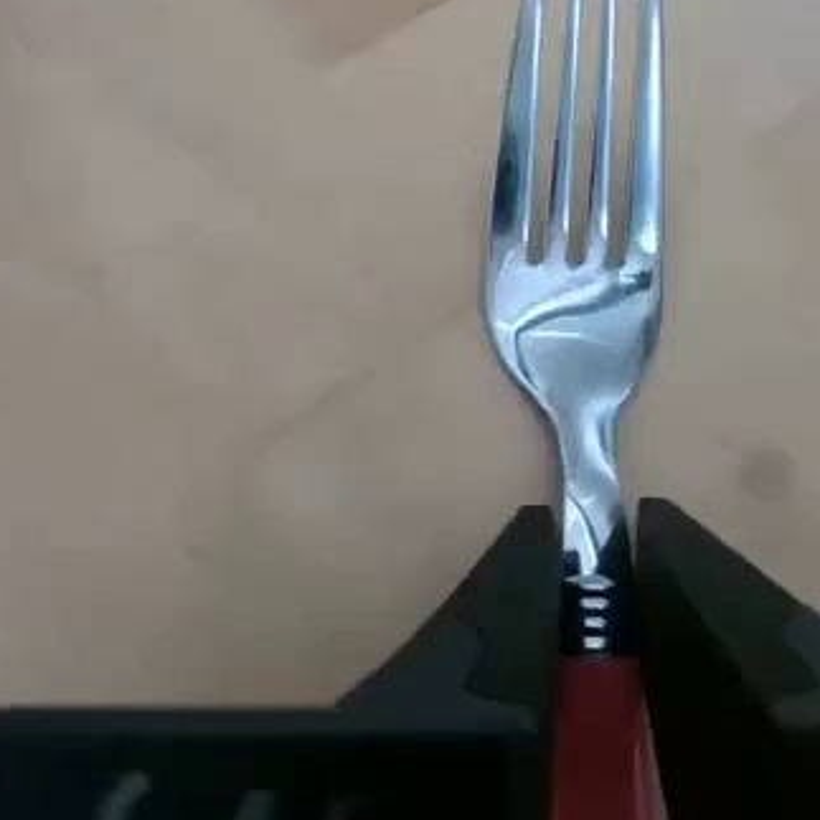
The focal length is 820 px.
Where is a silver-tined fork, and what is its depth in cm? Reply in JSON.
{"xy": [575, 313], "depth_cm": 11.6}
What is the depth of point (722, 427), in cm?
11.6
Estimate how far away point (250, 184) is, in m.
0.12
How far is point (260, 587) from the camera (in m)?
0.10
